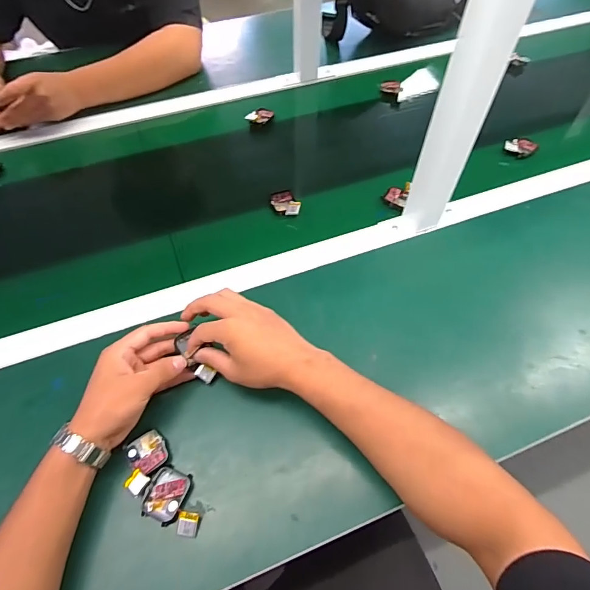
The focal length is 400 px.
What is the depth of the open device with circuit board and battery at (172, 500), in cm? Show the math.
Endpoints: (142, 498), (199, 522)
Physical size: about 6.1 cm
Size in the image = sqrt((199 - 142)^2 + (522 - 498)^2) = 62 px
Distance = focal length * physical size / size in the image = 400 * 6.1 / 62 = 39.4 cm
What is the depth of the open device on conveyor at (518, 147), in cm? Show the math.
Endpoints: (504, 141), (534, 153)
Physical size: about 5.6 cm
Size in the image = sqrt((534 - 504)^2 + (153 - 141)^2) = 32 px
Distance = focal length * physical size / size in the image = 400 * 5.6 / 32 = 70.0 cm
